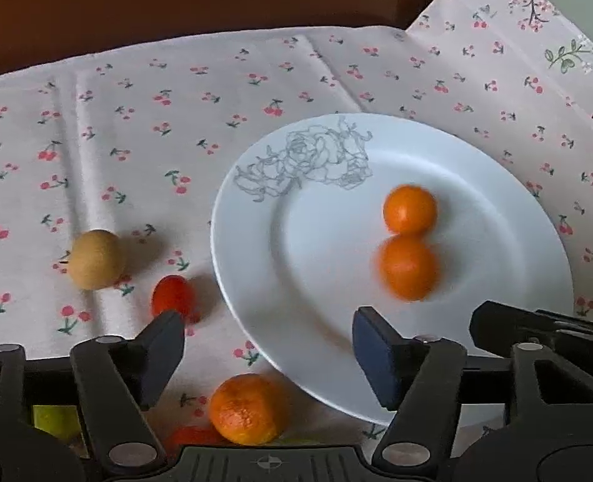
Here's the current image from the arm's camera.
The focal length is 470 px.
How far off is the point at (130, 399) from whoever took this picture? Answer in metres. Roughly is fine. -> 0.08 metres from the camera.
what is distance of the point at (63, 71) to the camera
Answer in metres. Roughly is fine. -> Close to 0.30 metres.
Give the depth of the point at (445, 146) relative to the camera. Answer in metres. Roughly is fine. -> 0.29 metres from the camera.
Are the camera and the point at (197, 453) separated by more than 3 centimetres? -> Yes
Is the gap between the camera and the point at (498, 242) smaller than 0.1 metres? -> No
